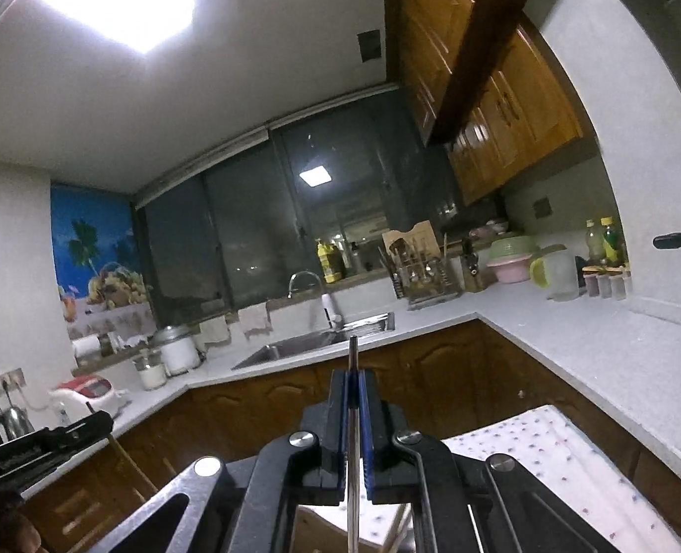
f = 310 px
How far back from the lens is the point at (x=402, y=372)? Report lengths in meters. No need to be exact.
1.2
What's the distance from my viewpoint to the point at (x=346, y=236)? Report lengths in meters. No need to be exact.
1.9
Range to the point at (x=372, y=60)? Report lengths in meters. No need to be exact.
1.5
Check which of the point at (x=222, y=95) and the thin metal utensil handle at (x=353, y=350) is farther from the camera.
point at (x=222, y=95)
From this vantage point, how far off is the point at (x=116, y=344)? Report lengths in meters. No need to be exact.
1.5
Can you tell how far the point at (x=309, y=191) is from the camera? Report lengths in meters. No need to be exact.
2.0
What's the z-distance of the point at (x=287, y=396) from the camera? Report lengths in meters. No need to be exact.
1.3
